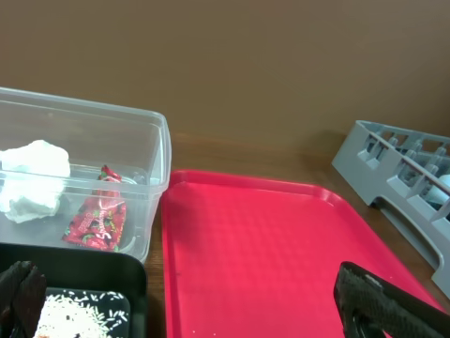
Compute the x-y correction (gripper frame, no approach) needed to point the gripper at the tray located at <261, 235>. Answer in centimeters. Shift 9.1 cm to the right and 17.6 cm down.
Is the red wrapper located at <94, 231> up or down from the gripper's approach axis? The gripper should go down.
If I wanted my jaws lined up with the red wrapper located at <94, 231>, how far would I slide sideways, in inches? Approximately 4.0 in to the left.
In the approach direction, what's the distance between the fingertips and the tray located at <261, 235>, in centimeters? 24.5 cm or so.
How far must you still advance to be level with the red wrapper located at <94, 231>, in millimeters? Around 187 mm forward.
